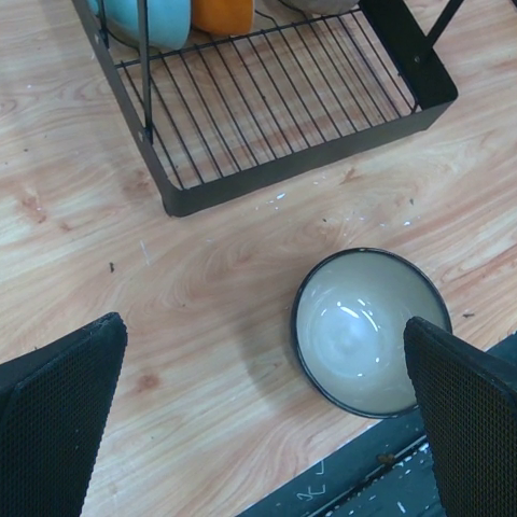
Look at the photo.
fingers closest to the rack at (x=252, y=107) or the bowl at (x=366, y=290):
the bowl
